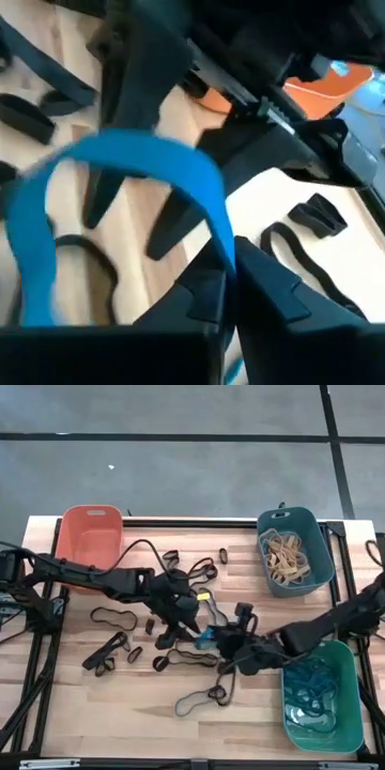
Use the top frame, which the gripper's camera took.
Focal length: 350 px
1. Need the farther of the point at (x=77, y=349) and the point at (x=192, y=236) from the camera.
point at (x=192, y=236)
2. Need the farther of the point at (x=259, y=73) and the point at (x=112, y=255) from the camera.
point at (x=112, y=255)
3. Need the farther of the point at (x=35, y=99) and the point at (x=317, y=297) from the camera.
point at (x=35, y=99)
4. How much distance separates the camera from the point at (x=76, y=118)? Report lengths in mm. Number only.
345
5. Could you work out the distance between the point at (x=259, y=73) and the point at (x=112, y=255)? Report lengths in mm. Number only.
188
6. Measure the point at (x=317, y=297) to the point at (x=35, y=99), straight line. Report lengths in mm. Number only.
340
